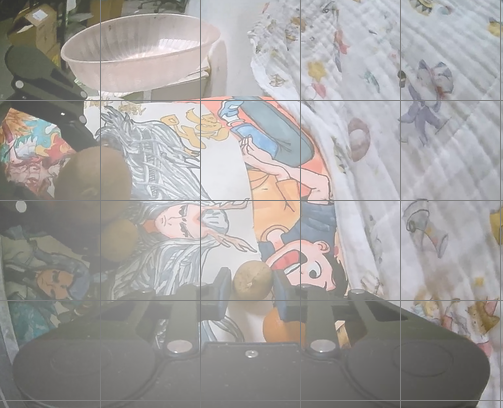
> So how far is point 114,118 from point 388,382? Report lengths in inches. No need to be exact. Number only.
10
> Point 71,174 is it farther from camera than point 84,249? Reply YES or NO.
NO
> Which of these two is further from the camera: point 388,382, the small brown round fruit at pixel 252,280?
small brown round fruit at pixel 252,280
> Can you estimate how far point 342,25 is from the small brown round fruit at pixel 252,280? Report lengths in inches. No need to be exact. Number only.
11
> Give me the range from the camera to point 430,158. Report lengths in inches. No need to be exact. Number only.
5
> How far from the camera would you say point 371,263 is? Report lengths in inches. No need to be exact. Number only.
7
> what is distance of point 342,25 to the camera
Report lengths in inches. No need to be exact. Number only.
8
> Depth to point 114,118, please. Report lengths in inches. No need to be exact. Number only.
8
